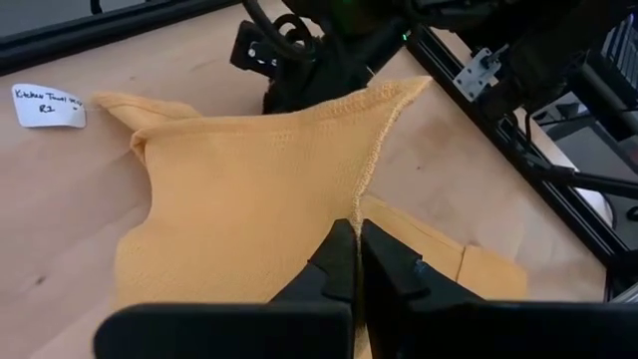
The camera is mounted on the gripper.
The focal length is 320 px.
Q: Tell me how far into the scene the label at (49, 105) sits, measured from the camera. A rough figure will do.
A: 30 centimeters
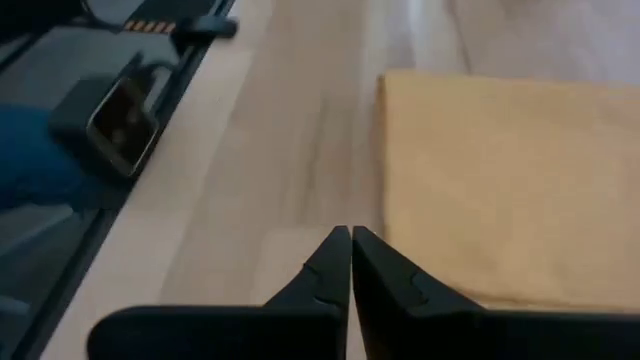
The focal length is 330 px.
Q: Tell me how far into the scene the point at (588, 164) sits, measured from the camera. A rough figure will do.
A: 21 centimeters
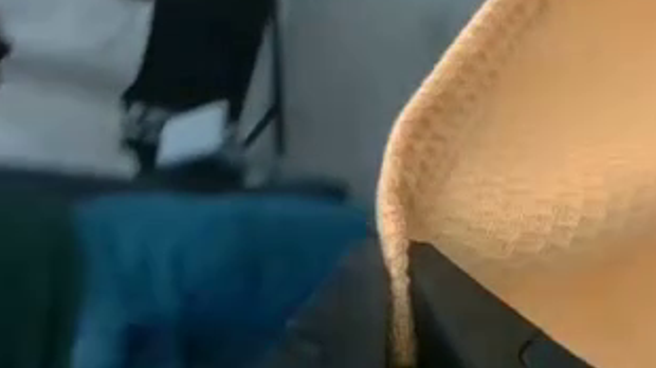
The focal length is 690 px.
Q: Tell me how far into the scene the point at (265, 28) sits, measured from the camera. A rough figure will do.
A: 257 centimeters
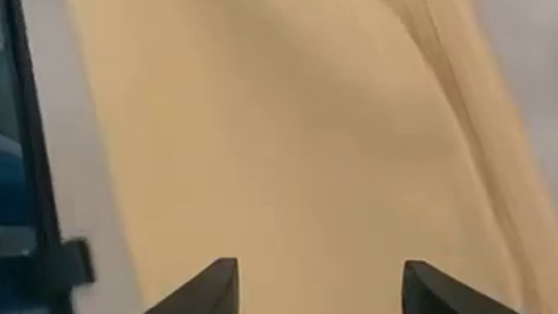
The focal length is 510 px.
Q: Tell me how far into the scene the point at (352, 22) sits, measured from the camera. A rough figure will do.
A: 22 centimeters
